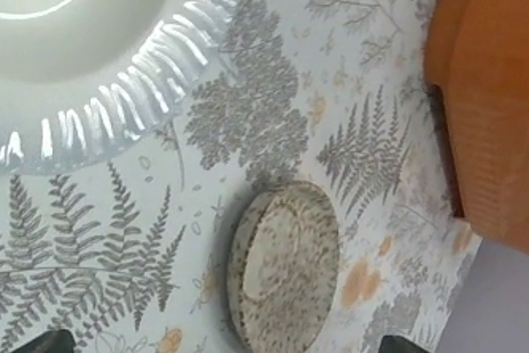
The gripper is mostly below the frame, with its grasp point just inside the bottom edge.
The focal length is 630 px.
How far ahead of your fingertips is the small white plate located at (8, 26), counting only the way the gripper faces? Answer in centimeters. 11.6 centimeters or so.
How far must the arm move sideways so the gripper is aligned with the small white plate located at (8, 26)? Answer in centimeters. Looks like 7.5 centimeters left.
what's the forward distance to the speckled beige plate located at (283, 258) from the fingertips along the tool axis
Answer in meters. About 0.192 meters.
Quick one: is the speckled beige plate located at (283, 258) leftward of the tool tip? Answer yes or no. no
